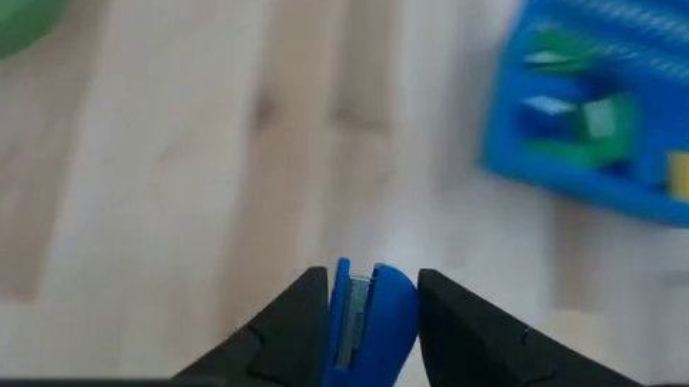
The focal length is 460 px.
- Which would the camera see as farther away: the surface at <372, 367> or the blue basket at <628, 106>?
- the blue basket at <628, 106>
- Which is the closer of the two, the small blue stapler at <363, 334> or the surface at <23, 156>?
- the small blue stapler at <363, 334>
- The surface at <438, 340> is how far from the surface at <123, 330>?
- around 19.3 centimeters
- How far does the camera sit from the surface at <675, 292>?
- around 26.3 centimeters
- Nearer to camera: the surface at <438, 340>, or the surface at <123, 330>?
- the surface at <438, 340>
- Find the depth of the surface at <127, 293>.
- around 22.8 centimeters
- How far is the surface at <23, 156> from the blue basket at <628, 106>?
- around 33.3 centimeters
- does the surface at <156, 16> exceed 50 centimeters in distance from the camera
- no
